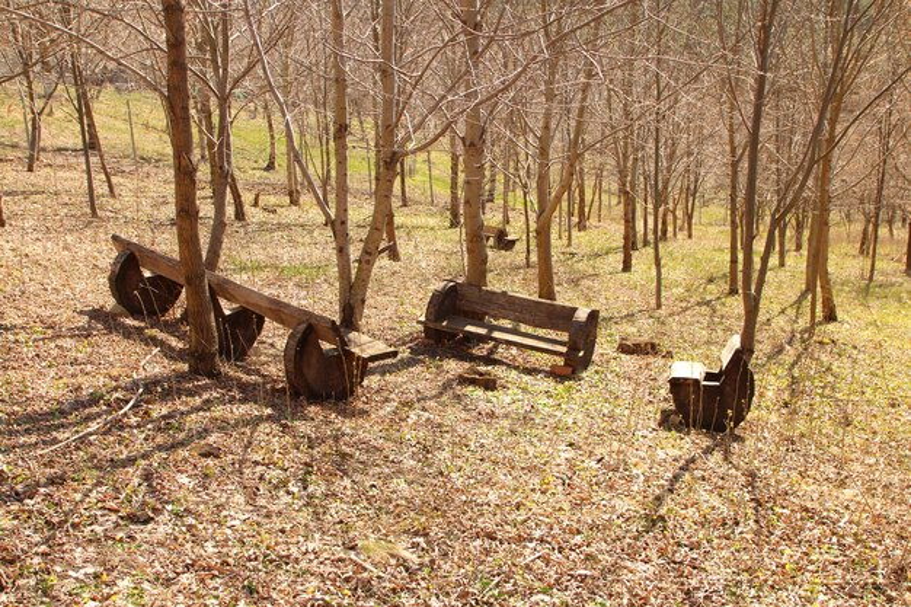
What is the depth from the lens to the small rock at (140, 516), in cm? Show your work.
Edges: (123, 516), (155, 517)
Physical size parallel to the image plane ≈ 18.7 cm
Size in the image = √((155 − 123)² + (517 − 516)²) = 32 px
Focal length ≈ 710 px
Distance = focal length × physical size ÷ size in the image = 710 × 18.7 ÷ 32 = 414.9 cm
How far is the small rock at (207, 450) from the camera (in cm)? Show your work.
Edges: (190, 449), (221, 452)
Physical size parallel to the image plane ≈ 21.6 cm
Size in the image = √((221 − 190)² + (452 − 449)²) = 31 px
Distance = focal length × physical size ÷ size in the image = 710 × 21.6 ÷ 31 = 494.7 cm
